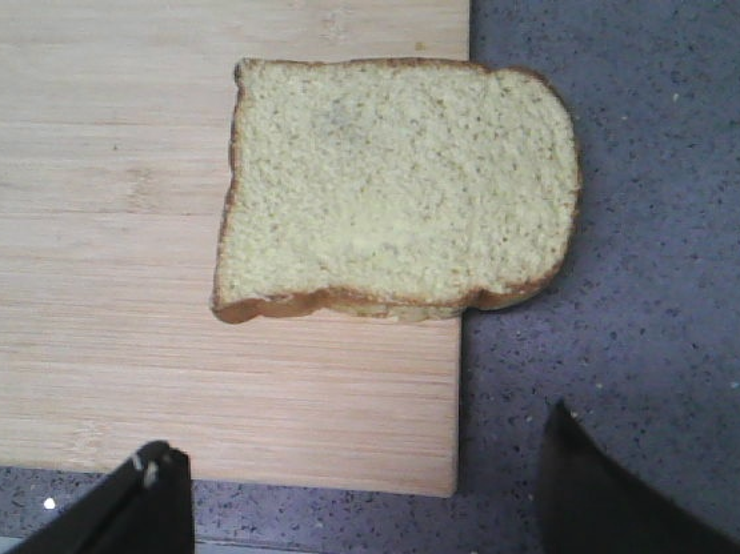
Distance of the bread from the lens? In mm, please. -> 264mm
Across, is the bread bigger than 200mm? (Y/N) -> N
